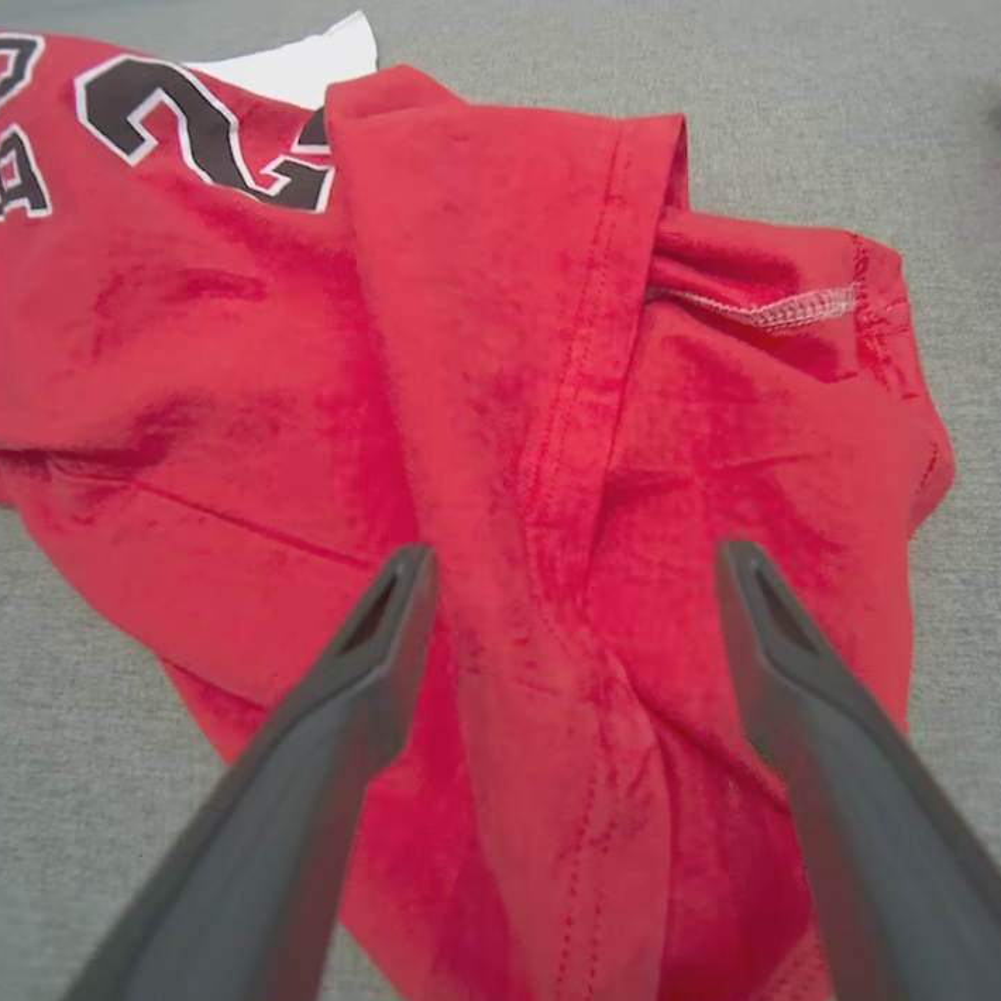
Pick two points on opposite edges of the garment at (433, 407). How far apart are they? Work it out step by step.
Actual span ≈ 20.6 cm
Opposite edges: (186, 700), (679, 118)
Apparent span = √((679 - 186)² + (700 - 118)²) = 763 px
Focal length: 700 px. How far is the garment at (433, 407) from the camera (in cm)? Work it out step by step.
Depth = focal length · actual span / apparent span = 700 · 20.6 / 763 = 18.9 cm
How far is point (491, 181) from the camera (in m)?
0.19
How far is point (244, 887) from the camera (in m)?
0.06
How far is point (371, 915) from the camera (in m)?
0.14
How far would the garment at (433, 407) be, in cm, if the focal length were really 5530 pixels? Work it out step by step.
Depth = focal length · actual span / apparent span = 5530 · 20.6 / 763 = 149.3 cm
